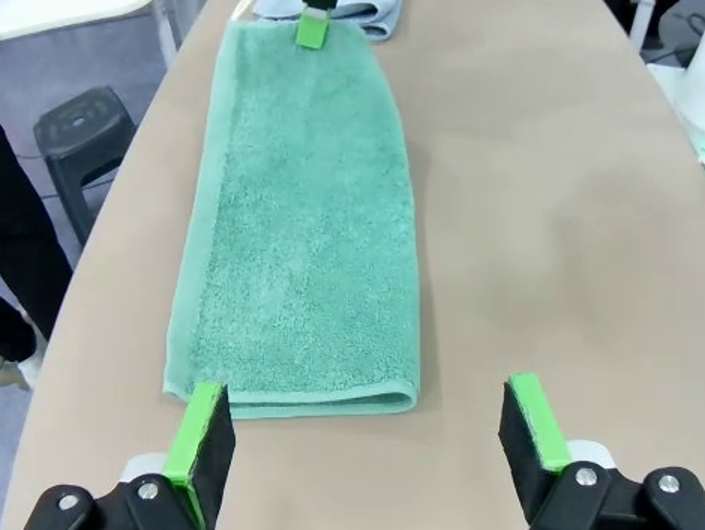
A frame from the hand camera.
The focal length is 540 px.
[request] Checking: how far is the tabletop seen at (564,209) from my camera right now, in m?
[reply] 0.448 m
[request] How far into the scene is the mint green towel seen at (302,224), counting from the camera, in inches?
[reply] 17.3 in
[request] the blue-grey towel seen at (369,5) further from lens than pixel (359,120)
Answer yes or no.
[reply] Yes
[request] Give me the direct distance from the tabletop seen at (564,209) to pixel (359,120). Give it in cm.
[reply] 19.5 cm
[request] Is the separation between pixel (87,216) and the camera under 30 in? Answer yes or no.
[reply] No
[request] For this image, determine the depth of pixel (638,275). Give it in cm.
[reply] 40.3 cm
